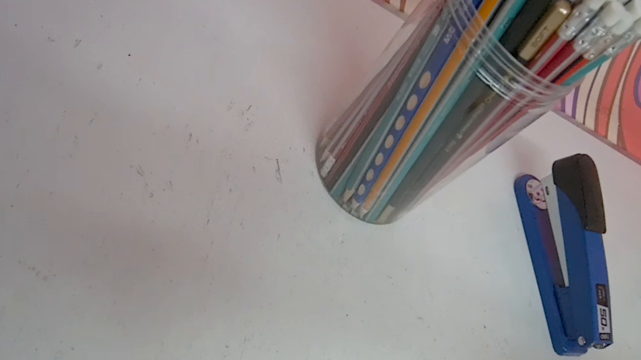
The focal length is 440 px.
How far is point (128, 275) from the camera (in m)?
0.225
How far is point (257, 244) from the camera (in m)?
0.263
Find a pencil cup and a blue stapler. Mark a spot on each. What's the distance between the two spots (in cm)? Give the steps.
Pencil cup: pixel (449, 98), depth ≈ 21.5 cm
Blue stapler: pixel (559, 204), depth ≈ 36.5 cm
Difference in the image plane ≈ 14.0 cm
Depth difference = 36.5 - 21.5 = 15.0 cm
Distance = sqrt(difference in the image plane^2 + depth difference^2) = sqrt(14.0^2 + 15.0^2) = 20.5 cm
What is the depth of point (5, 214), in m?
0.210
